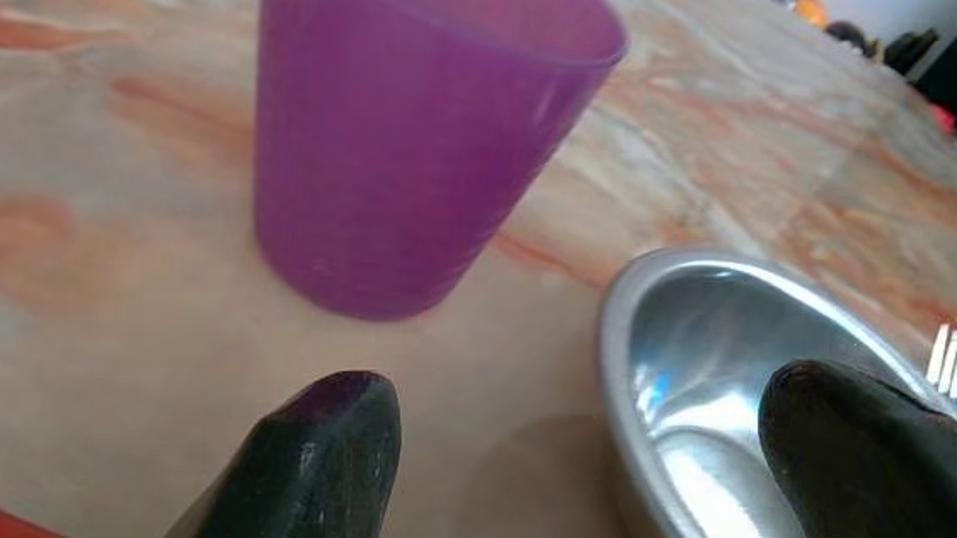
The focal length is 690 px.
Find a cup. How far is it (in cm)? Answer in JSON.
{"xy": [412, 114], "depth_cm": 11.8}
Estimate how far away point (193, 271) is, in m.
0.155
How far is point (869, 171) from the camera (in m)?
0.478
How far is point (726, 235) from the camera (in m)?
0.292
